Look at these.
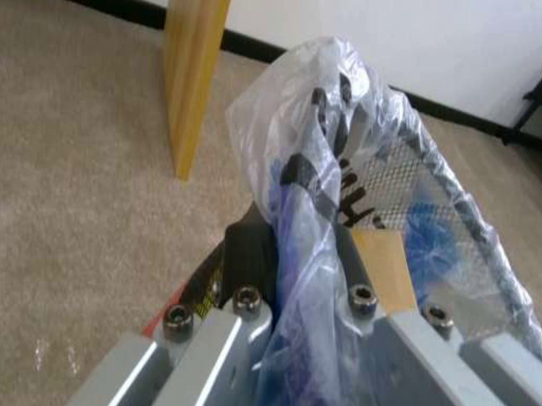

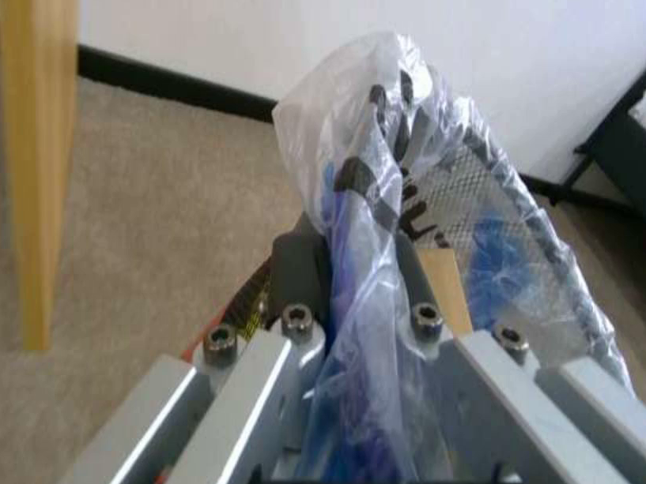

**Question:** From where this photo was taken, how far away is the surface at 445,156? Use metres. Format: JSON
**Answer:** {"result_m": 0.192}

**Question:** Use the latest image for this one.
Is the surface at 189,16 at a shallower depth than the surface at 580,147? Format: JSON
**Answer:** {"result": true}

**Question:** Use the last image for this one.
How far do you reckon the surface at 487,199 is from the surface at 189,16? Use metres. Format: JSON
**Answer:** {"result_m": 0.715}

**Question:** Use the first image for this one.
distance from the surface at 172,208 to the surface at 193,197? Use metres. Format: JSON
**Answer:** {"result_m": 0.051}

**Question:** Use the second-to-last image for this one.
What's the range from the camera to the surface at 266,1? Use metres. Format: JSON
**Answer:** {"result_m": 1.033}

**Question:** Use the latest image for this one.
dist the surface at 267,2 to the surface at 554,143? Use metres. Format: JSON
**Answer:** {"result_m": 1.100}

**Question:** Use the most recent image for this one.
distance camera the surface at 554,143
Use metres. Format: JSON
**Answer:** {"result_m": 1.370}

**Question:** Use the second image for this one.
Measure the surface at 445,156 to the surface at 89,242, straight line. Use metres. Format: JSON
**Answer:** {"result_m": 0.551}

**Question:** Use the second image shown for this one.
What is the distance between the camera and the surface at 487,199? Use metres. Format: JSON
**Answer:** {"result_m": 0.208}

